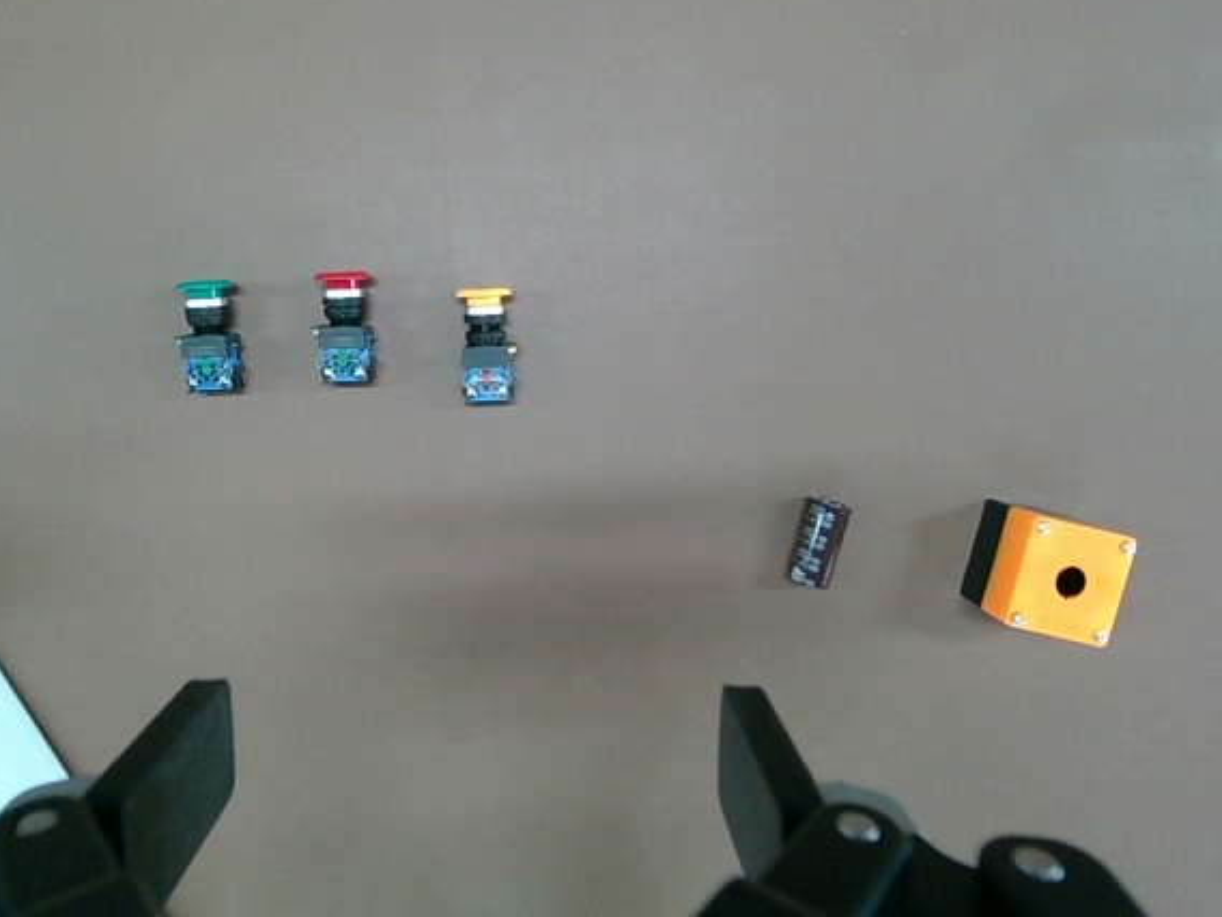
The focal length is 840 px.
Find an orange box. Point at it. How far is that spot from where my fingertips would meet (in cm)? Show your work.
Where the fingertips would meet: at (484, 706), depth ~ 16.4 cm
Orange box: at (1046, 573), depth ~ 55.0 cm
Forward = object depth - fingertip depth = 55.0 - 16.4 = 38.6 cm
Right of the fingertips ~ 34.9 cm
Down from the fingertips ~ 5.4 cm
Distance = sqrt(forward**2 + right**2 + down**2) = sqrt(38.6**2 + 34.9**2 + 5.4**2) = 52.3 cm
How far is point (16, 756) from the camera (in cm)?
59.6
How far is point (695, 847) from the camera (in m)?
0.639
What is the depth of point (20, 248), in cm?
60.4
